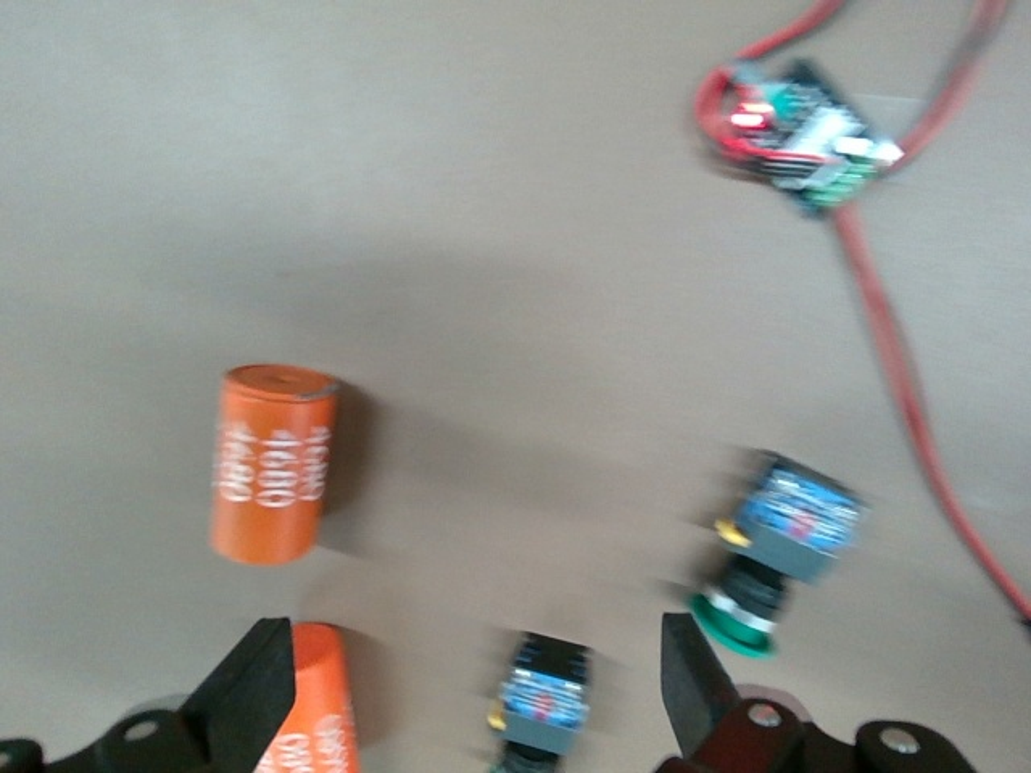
lens-to-small circuit board at x=828, y=152 distance: 223 mm.
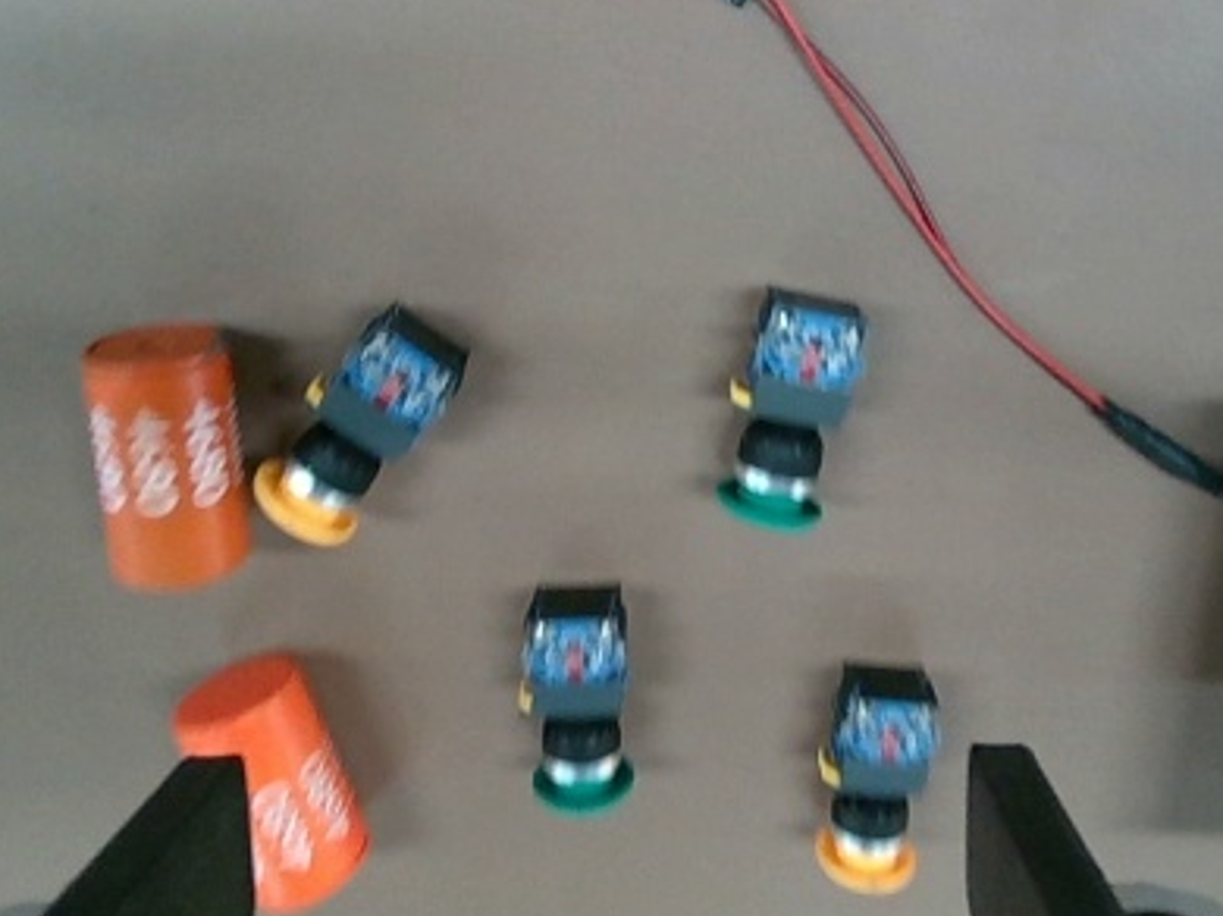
lens-to-orange cylinder at x=158, y=381 distance: 388 mm.
